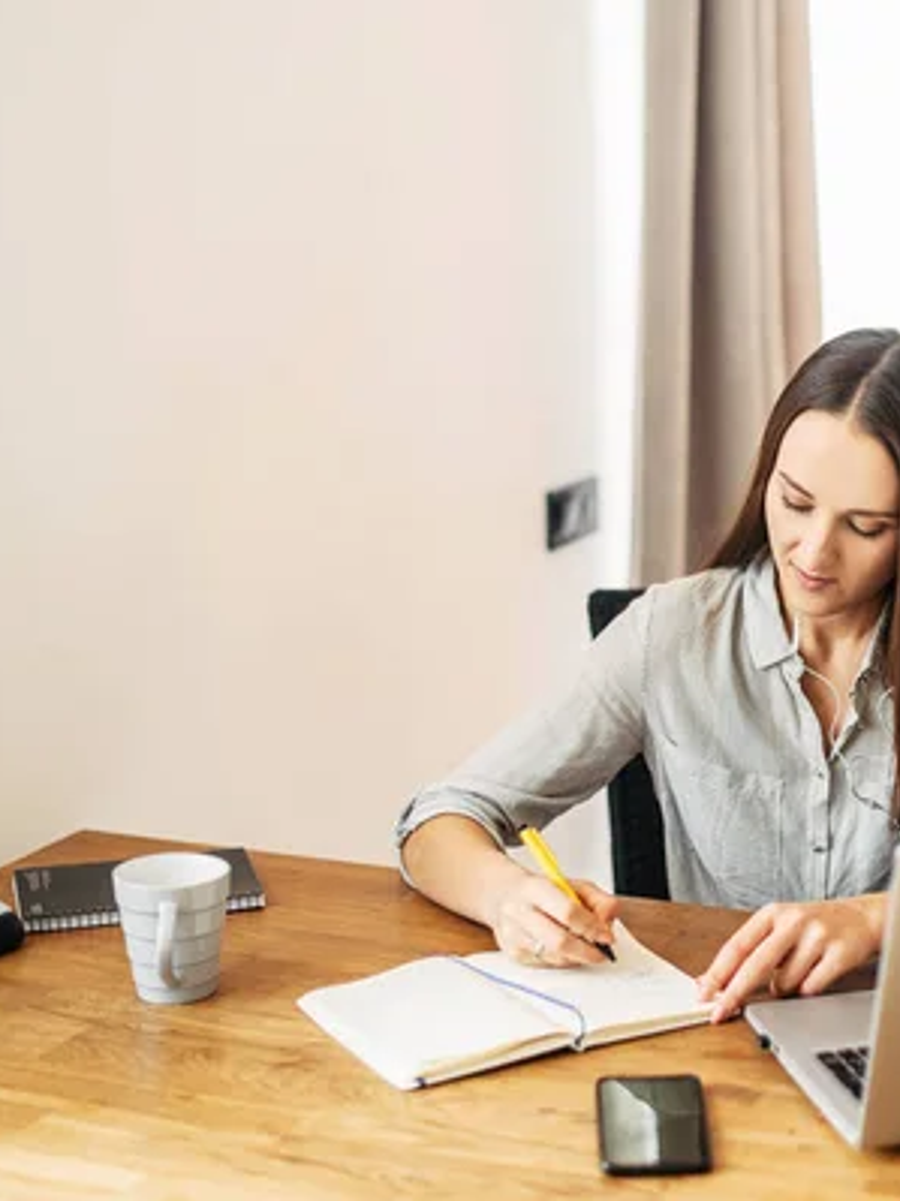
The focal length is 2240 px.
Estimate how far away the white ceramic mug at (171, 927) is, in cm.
158.3
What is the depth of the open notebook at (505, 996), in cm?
157.0
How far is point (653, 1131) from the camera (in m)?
1.385
